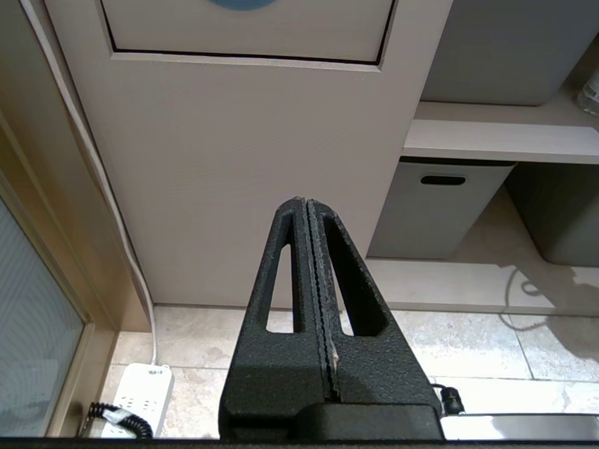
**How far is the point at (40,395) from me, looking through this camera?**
58.1 centimeters

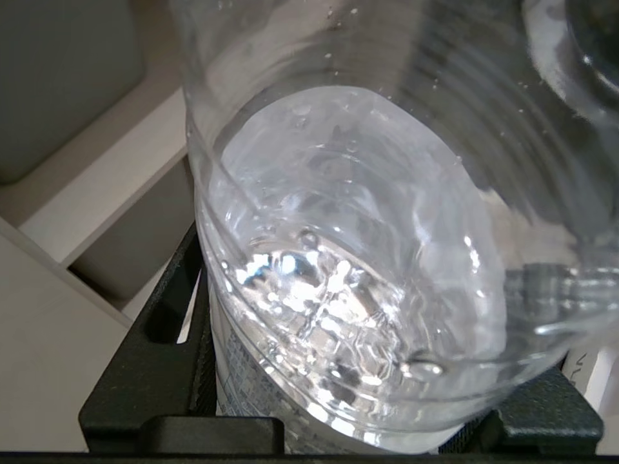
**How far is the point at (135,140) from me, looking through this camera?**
52.4 centimeters

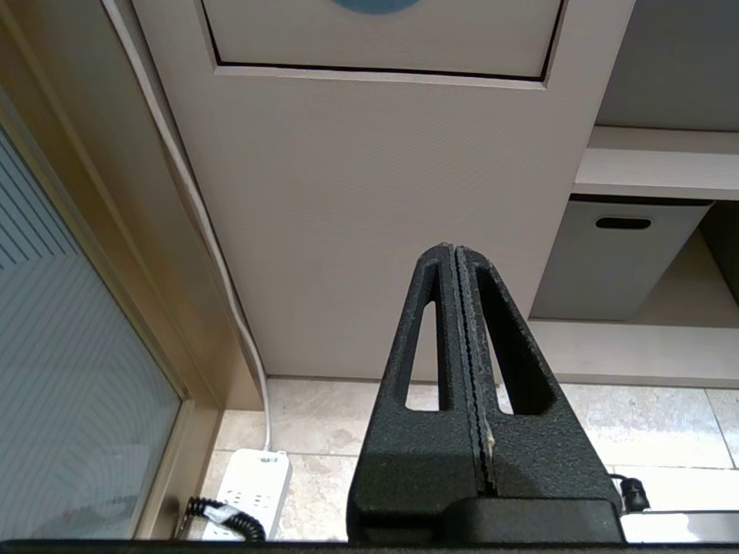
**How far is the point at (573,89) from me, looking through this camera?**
44.0 centimeters

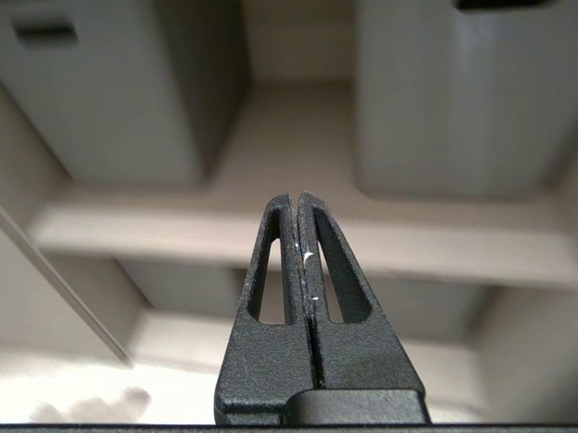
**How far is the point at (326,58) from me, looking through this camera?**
75.2 centimeters

